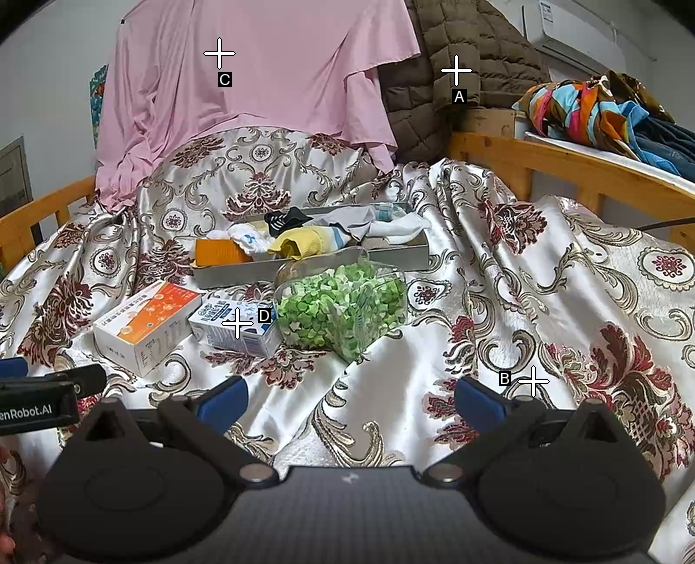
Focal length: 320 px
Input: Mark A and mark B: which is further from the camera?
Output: Mark A is the farther one.
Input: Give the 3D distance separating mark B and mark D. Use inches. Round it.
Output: It comes to 12 in.
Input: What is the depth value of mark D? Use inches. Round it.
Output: About 14 in.
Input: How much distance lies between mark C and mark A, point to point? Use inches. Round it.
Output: About 34 in.
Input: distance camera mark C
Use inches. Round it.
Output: Its depth is about 34 in.
